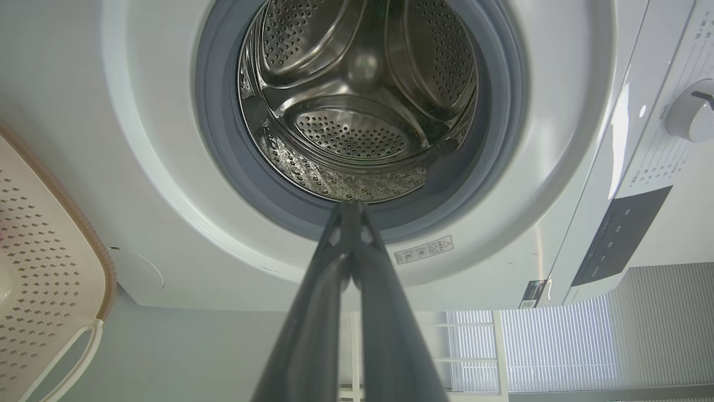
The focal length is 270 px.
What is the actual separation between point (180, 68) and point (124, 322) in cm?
50.4

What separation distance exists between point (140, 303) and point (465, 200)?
0.594 meters

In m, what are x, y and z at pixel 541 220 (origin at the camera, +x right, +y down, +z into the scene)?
(0.224, 0.031, 0.321)

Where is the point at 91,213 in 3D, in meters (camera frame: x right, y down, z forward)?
(-0.373, 0.027, 0.375)

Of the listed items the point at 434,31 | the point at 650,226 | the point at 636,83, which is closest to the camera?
the point at 636,83

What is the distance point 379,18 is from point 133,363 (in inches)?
33.11

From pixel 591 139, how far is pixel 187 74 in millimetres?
417

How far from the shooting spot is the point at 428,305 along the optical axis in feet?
1.394

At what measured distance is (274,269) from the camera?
414 mm

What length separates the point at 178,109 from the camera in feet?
0.991

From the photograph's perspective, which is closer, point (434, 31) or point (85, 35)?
point (85, 35)

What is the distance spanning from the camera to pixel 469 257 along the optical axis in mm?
374

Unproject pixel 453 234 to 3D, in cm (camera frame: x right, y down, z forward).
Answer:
(13.4, 5.5, 36.8)

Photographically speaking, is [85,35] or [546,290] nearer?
[85,35]

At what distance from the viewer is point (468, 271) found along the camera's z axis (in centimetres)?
37.5

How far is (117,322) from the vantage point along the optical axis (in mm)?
487

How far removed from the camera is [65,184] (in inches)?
13.78

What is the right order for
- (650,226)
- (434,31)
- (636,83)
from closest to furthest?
1. (636,83)
2. (650,226)
3. (434,31)

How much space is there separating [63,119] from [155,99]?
11.5 cm

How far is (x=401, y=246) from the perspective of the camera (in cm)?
38.9

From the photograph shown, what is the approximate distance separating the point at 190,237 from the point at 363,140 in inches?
18.89

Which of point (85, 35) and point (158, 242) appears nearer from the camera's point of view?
point (85, 35)

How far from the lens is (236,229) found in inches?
15.52
